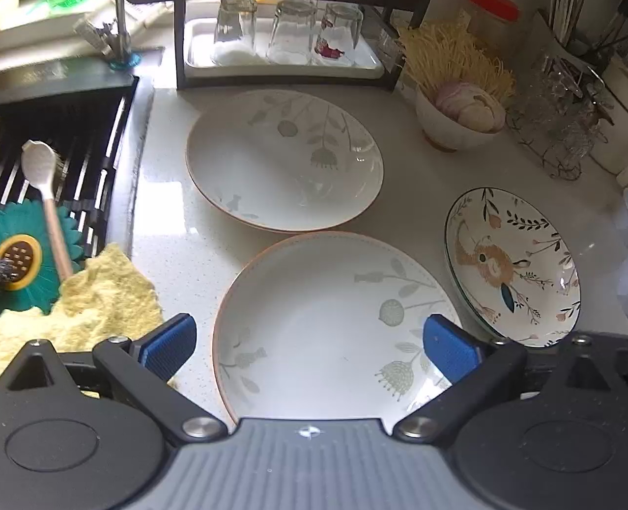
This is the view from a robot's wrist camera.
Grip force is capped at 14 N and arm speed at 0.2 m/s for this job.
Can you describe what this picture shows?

A gripper with blue pads is over a pale kitchen counter holding flower-patterned dishes, with a sink and a yellow cloth on the left and a rack of glasses at the back.

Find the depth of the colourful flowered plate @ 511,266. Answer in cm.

34.7 cm

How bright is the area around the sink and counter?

Fairly dim, with some glare

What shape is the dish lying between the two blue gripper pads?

It is round.

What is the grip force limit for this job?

The grip force limit is 14 N.

